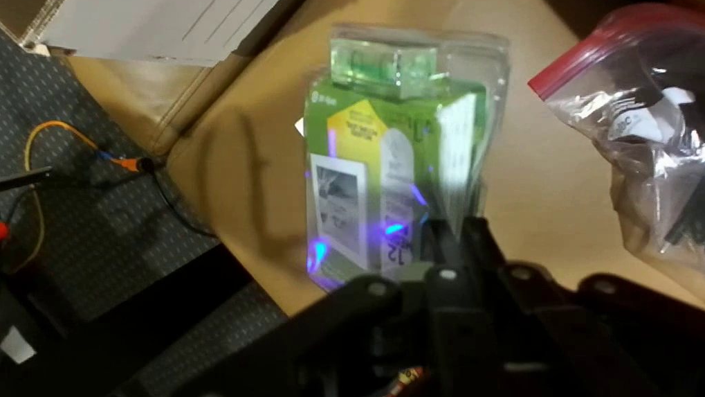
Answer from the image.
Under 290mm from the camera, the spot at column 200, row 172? nope
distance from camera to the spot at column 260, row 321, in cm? 119.0cm
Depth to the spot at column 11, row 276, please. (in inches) 54.4in
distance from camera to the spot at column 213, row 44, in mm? 477mm
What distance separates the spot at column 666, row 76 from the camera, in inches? 14.5in
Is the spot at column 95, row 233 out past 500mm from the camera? yep
